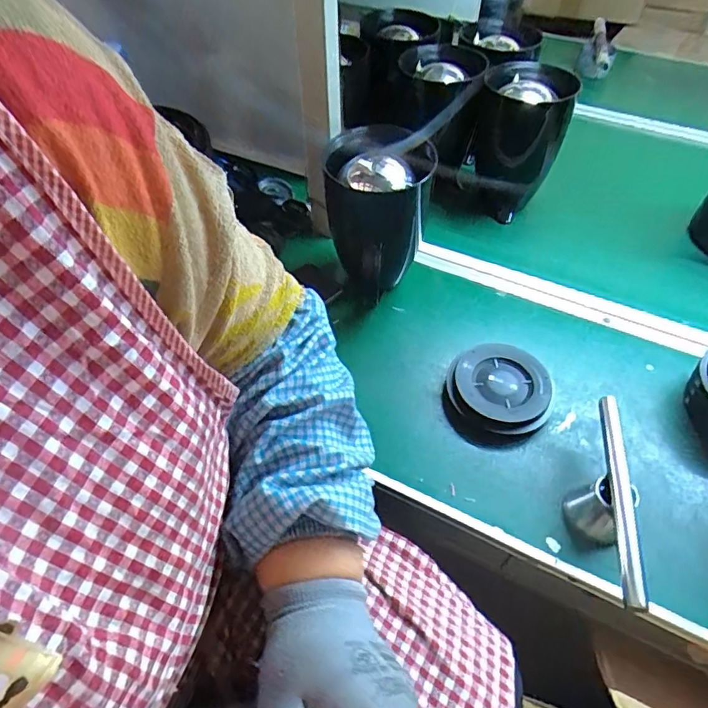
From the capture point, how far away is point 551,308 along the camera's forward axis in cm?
67.6

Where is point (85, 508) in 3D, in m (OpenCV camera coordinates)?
(-0.113, 0.065, 0.210)

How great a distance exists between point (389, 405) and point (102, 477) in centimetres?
39.2

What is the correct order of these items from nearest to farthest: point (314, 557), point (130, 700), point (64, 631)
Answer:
1. point (64, 631)
2. point (130, 700)
3. point (314, 557)

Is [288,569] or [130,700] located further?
[288,569]

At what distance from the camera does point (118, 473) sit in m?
0.220

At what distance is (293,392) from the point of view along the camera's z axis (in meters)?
0.333

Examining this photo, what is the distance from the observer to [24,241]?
0.177m

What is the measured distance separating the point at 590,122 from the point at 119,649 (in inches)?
41.75

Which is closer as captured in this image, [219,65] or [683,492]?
[683,492]

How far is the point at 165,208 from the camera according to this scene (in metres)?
0.241

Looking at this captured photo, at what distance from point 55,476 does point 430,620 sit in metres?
0.270

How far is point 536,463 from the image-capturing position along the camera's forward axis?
1.765ft

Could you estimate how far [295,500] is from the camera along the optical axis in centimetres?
28.3

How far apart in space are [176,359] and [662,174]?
999 millimetres

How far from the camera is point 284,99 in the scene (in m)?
0.672

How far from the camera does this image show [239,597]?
0.353m

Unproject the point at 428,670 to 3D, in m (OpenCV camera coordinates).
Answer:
(0.049, 0.207, 0.326)

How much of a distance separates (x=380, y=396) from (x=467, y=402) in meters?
0.099

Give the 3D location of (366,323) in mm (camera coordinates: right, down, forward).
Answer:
(17, -40, 652)

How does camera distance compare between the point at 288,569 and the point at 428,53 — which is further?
the point at 428,53

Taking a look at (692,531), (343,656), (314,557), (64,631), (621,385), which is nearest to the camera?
(64,631)

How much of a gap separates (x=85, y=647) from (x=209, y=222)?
0.206 m
